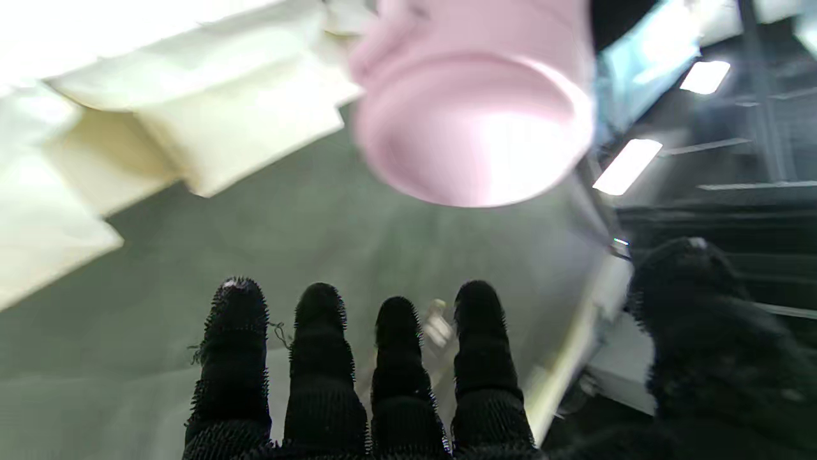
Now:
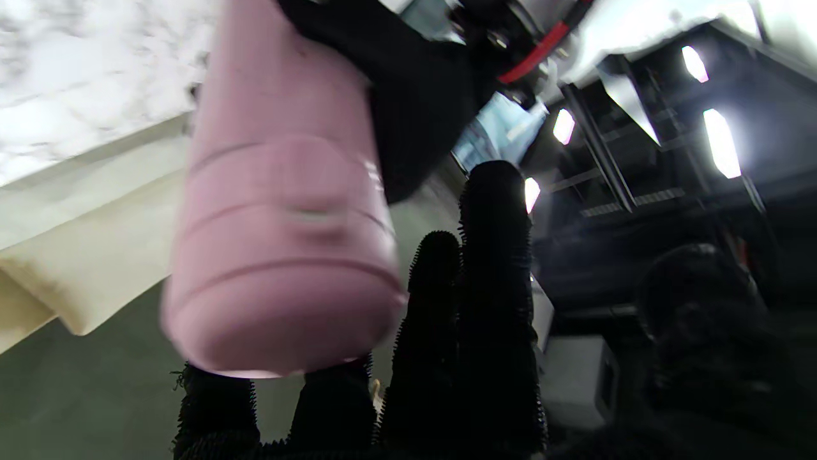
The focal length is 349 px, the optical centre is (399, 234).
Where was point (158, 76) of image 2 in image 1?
out of view
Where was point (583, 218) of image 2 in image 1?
[701, 194]
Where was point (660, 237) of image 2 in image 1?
[797, 233]
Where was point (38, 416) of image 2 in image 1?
[167, 254]
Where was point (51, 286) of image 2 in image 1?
[182, 149]
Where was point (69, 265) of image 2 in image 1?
[197, 133]
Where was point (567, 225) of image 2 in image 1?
[679, 197]
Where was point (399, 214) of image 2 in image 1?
hidden
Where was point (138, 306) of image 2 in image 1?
[248, 182]
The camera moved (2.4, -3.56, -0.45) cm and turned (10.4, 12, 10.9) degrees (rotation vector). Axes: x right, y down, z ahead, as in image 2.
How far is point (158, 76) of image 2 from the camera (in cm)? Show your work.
Same point in image 1: out of view, so can't triangulate
Estimated depth ≈ 37.4 cm
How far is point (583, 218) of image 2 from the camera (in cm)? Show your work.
Same point in image 1: (701, 194)
Lens distortion: small
Without the rotation = (701, 194) rotated by (-10.4, -12, -10.9) degrees = (583, 217)
Shift in y = 217 − 218 = -1 px, too small to triangulate
Estimated depth ≈ 383.5 cm
